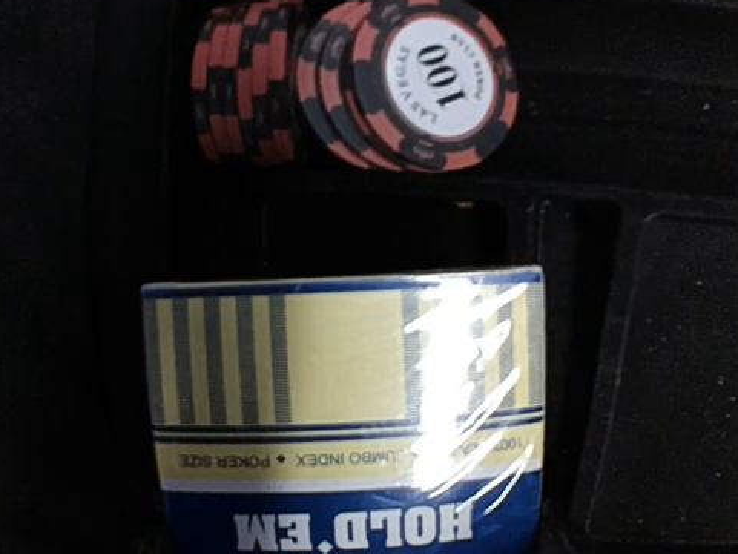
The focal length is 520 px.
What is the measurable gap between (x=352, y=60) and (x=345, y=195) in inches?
1.29

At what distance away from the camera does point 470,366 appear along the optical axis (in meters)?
0.08

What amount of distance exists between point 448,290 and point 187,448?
48 mm

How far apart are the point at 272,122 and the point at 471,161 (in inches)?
1.65

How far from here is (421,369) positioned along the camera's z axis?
0.08m

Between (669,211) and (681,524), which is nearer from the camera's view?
(669,211)

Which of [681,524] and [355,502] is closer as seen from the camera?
[355,502]

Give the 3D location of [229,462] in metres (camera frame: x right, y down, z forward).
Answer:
(-0.022, 0.029, 0.076)

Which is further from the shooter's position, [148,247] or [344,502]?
[148,247]

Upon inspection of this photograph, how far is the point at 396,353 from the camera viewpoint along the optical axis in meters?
0.08

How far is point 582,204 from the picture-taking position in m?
0.10

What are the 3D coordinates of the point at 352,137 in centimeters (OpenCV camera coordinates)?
(-0.3, -2.8, 10.4)

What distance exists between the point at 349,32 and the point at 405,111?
0.81 inches

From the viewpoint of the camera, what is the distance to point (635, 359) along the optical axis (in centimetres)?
11.1

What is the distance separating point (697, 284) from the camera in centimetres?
10.4

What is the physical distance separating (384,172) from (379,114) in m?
0.02

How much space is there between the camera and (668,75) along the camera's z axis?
9.9cm

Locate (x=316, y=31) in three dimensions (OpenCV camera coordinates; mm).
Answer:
(-11, -52, 102)

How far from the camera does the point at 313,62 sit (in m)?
0.10

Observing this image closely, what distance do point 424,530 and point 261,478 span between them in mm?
27

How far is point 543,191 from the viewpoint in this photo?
4.04 inches
